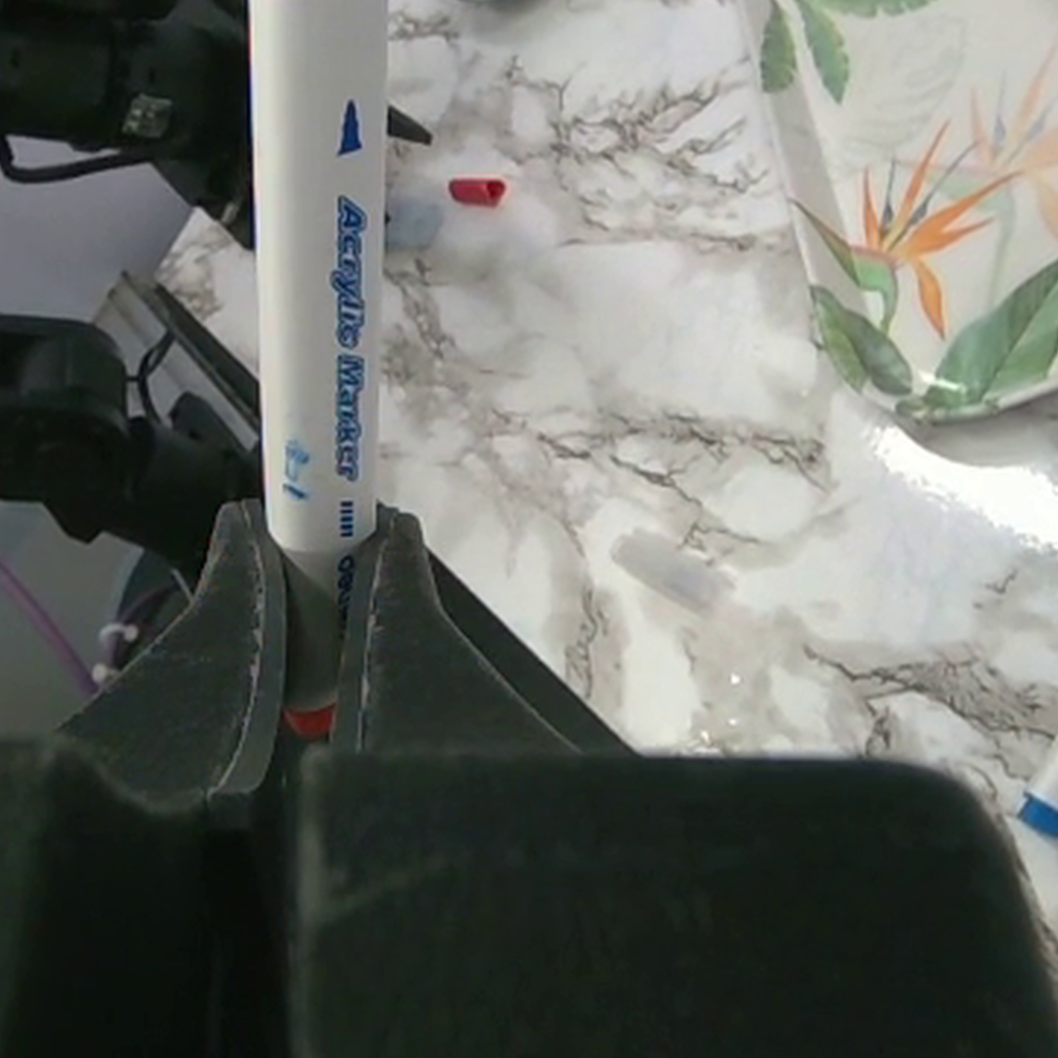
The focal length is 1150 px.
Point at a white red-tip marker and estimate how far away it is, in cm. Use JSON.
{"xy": [319, 266], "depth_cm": 11.0}
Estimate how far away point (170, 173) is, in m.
0.492
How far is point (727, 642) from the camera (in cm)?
36.8
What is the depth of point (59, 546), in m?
0.744
